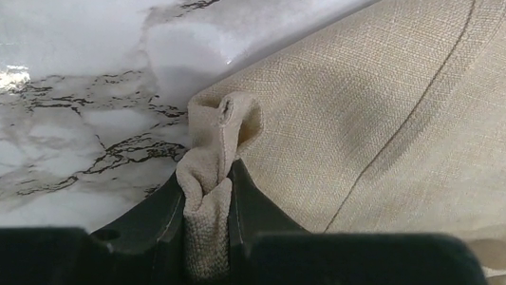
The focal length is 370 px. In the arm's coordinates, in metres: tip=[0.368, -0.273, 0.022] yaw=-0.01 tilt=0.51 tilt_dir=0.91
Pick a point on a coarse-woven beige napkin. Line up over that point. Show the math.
Coarse-woven beige napkin: at (386, 123)
Going straight down, the gripper lands at: (211, 159)
Offset right in the picture ≈ 0.083 m
Offset up in the picture ≈ 0.004 m
Picture right, in the arm's axes = (cos(yaw), sin(yaw)) = (cos(-0.01), sin(-0.01)) = (1.000, -0.010)
Picture up, in the arm's axes = (-sin(yaw), cos(yaw)) = (0.010, 1.000)
Move = offset right × picture right + offset up × picture up = 0.083 × (1.000, -0.010) + 0.004 × (0.010, 1.000) = (0.083, 0.003) m
Target = tip + move = (0.368, -0.273) + (0.083, 0.003) = (0.451, -0.270) m
Length of the move = √(0.083² + 0.003²) = 0.083 m
Lined up already (within 0.02 m)? 0.083 ≥ 0.02, so no
